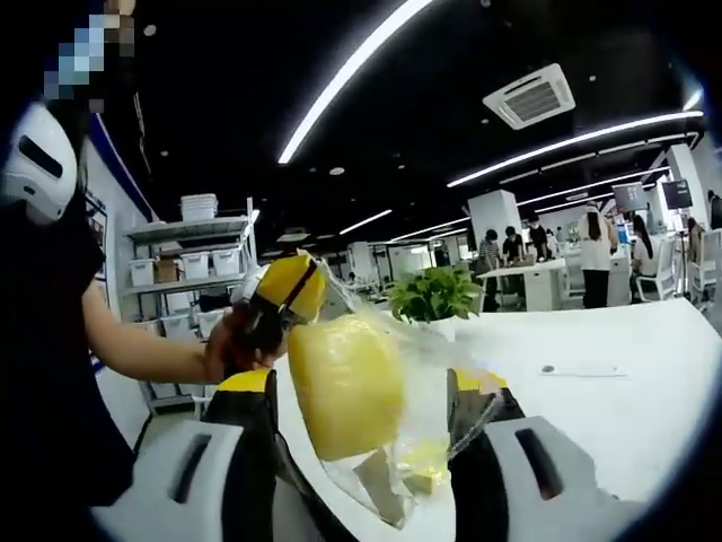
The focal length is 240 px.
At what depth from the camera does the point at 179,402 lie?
1488 mm

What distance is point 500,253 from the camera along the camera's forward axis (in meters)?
3.977

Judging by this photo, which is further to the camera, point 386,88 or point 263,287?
point 386,88

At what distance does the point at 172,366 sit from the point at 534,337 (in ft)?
3.317

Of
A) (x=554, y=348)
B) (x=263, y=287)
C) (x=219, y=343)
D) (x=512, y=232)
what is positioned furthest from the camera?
(x=512, y=232)

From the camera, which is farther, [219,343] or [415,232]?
[415,232]

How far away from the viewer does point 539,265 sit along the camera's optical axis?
2.680 m

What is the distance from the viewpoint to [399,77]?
163.0 cm

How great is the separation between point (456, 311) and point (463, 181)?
4107mm

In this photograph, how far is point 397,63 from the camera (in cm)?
144.8

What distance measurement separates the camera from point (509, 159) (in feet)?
10.379

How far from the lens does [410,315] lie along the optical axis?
0.866 m

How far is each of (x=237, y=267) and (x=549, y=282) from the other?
3.593 meters

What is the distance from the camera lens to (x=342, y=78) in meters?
1.401

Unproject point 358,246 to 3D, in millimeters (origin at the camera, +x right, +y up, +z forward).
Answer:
(-120, 501, 5918)

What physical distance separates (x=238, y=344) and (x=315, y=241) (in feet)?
19.820

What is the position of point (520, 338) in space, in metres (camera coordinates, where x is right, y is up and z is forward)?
(0.588, -0.267, 0.719)

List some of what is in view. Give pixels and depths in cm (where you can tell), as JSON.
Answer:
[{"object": "leafy green plant", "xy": [434, 293], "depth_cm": 79.6}, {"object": "white bench", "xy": [609, 384]}, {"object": "clear plastic bag", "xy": [423, 434]}, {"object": "big yellow block", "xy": [344, 384]}]
